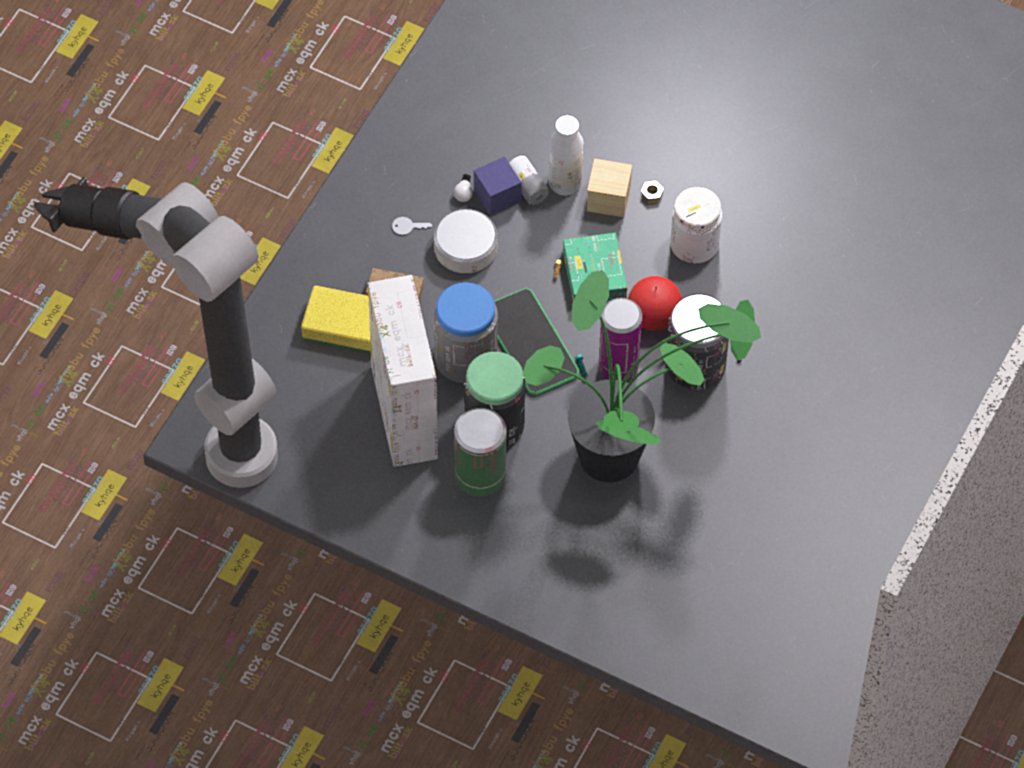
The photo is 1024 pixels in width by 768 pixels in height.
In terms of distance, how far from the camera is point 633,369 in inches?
197.25

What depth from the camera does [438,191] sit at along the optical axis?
5.407 meters

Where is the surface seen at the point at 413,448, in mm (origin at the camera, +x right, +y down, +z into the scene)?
(-127, 83, 5156)

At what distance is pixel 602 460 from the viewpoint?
510.4cm

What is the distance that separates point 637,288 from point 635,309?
10.9cm

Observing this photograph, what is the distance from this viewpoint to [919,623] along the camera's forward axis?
15.680 feet

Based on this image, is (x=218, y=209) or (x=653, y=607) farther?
(x=218, y=209)

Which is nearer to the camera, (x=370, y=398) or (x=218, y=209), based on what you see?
(x=370, y=398)

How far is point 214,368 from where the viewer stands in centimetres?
496.2

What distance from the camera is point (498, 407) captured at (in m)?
5.108

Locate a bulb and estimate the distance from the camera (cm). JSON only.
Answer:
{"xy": [463, 189], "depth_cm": 537.9}

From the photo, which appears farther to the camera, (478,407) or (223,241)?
(478,407)

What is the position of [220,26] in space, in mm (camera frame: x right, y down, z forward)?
(-469, -575, 6415)

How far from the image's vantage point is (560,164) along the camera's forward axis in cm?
534.3

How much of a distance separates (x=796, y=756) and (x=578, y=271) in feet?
2.450

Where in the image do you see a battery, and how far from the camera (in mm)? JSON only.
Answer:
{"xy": [529, 180], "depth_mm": 5378}

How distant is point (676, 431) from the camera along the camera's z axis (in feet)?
17.118

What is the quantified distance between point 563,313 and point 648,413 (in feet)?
0.847

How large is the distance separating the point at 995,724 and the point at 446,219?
115.6 centimetres
